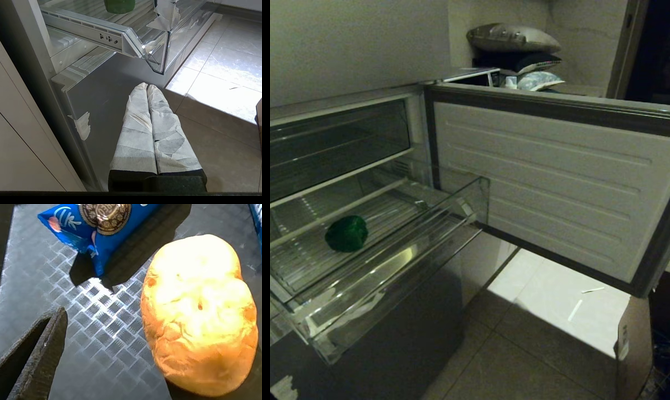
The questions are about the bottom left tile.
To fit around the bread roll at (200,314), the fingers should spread six centimetres.
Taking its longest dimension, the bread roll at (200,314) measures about nine centimetres.
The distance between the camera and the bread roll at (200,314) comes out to fourteen centimetres.
